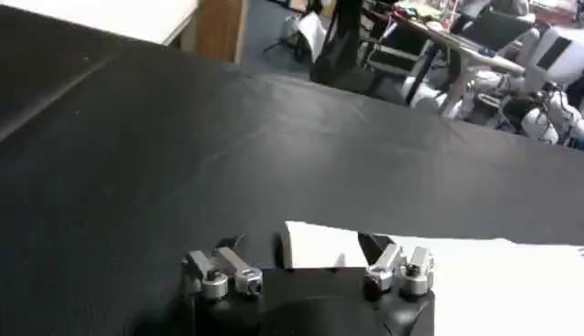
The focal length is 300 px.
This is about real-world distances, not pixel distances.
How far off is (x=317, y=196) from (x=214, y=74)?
274 mm

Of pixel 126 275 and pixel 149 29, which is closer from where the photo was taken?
pixel 126 275

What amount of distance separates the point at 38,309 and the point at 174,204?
103mm

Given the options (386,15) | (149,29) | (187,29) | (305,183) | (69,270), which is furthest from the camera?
(386,15)

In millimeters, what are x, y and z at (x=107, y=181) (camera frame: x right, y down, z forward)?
(-150, 11, 246)

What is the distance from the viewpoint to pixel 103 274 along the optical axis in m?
0.189

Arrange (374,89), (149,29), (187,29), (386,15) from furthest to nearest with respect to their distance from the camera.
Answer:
(386,15)
(374,89)
(187,29)
(149,29)

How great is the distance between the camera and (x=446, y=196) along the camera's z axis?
0.354 metres

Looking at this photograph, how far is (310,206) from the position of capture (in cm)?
28.5

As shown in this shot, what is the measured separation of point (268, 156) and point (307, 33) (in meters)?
3.059

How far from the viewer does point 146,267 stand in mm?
199

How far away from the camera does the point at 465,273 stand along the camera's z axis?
0.250m

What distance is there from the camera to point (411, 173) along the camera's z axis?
14.81 inches

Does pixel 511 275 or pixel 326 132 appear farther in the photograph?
pixel 326 132

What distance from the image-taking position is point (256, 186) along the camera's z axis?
28.7 centimetres

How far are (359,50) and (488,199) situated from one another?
143.7cm

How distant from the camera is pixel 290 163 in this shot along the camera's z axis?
12.92 inches

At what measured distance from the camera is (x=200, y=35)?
101.2 cm

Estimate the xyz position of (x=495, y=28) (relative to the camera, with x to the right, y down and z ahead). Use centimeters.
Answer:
(113.2, -76.8, 164.7)

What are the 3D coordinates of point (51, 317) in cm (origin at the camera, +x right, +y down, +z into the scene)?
(-13.1, 8.2, 16.4)

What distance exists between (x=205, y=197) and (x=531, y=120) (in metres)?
2.151

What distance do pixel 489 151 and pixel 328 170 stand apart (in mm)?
328

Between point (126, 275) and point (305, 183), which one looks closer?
point (126, 275)
